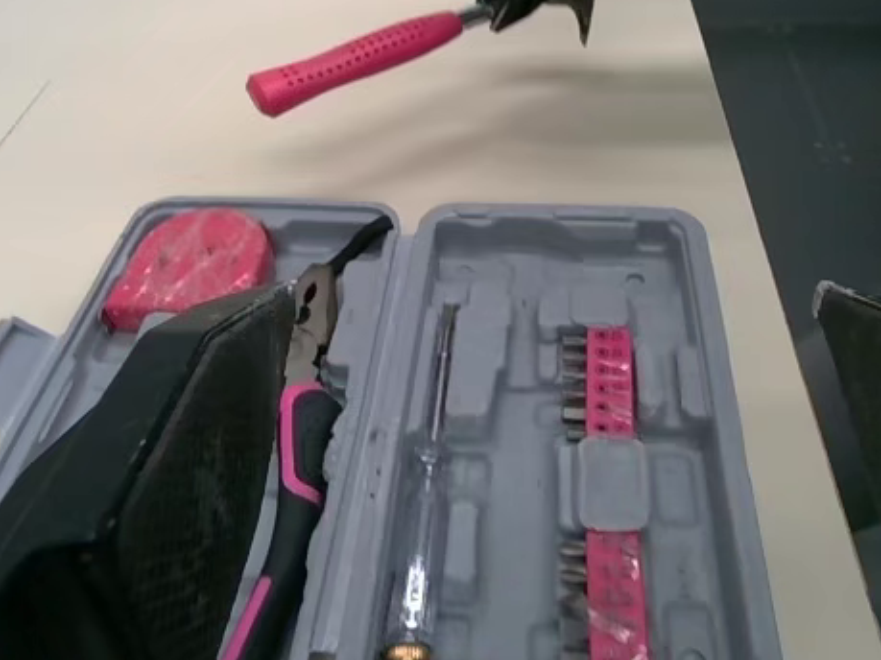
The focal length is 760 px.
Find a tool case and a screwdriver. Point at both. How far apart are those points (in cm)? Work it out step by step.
Tool case: at (536, 275), depth ≈ 31.2 cm
Screwdriver: at (417, 582), depth ≈ 22.3 cm
Gap in the image plane ≈ 9.6 cm
Depth gap = 31.2 − 22.3 = 8.9 cm
Total distance = √(gap in the image plane² + depth gap²) = √(9.6² + 8.9²) = 13.1 cm
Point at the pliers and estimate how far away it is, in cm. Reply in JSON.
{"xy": [309, 409], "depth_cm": 26.1}
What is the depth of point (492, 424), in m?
0.26
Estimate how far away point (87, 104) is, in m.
0.43
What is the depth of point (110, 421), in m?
0.06
